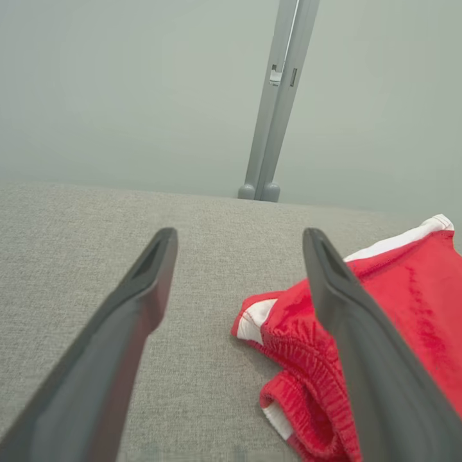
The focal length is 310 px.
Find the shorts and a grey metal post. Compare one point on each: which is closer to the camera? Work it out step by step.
Shorts: at (461, 334), depth ≈ 23.5 cm
Grey metal post: at (270, 95), depth ≈ 64.0 cm
Comparison: 23.5 < 64.0
Closer: shorts
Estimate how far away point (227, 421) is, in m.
0.18
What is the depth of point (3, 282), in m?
0.24
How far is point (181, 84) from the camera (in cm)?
60.6
